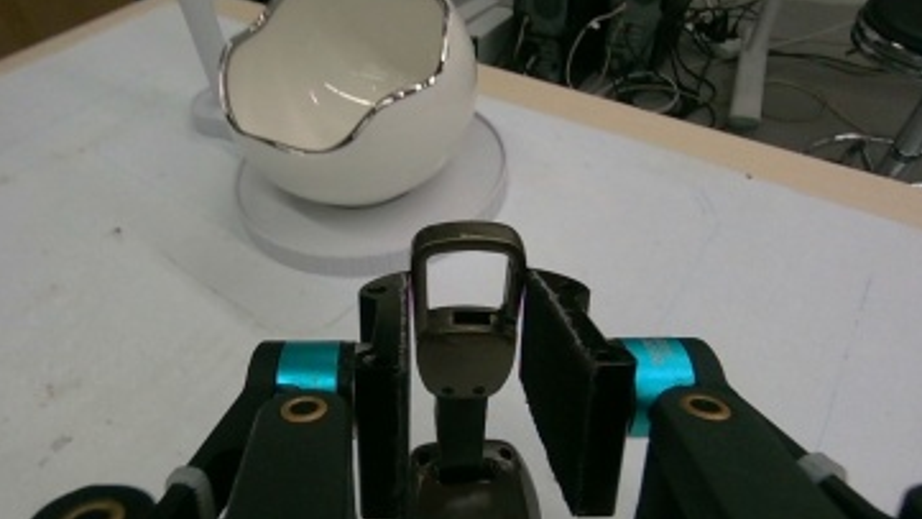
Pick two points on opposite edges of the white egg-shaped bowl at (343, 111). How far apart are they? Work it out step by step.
Physical size ≈ 12.9 cm
Opposite edges: (220, 99), (473, 99)
Size in the image = 473 - 220 = 253 px
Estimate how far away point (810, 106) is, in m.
1.504
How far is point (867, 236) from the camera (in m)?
0.288
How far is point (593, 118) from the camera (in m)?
0.384
